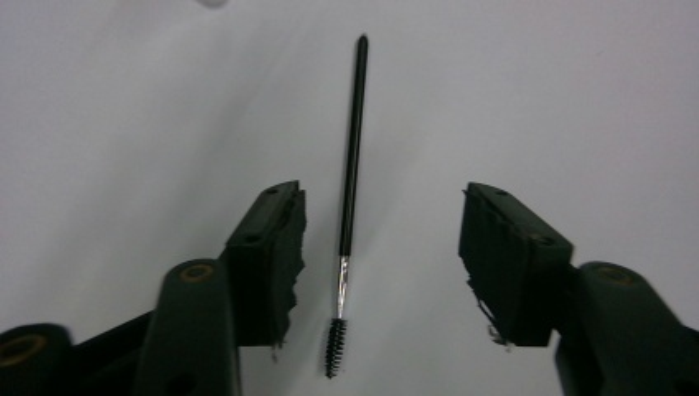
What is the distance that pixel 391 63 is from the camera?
189 millimetres

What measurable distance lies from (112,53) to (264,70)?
0.08 metres

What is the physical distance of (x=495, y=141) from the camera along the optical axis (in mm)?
188

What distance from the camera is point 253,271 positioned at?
0.07 meters

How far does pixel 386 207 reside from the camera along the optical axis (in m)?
0.18

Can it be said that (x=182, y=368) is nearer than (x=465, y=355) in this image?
Yes

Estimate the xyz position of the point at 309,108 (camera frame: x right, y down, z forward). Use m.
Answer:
(-0.021, -0.046, 0.183)

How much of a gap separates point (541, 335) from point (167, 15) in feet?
0.70

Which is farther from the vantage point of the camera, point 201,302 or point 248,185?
point 248,185

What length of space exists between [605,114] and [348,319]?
17.7 centimetres

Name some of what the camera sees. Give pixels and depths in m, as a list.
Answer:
- white table sheet (579,99): 0.194 m
- mascara wand (351,205): 0.178 m

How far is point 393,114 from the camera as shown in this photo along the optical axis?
0.19m

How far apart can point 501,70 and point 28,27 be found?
24.4 centimetres

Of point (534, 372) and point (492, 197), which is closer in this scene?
point (492, 197)

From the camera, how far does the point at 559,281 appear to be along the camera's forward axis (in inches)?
2.85

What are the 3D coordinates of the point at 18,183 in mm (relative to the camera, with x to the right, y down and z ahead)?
(-158, -7, 170)

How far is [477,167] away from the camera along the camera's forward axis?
0.611 feet

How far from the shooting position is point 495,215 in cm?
8.6
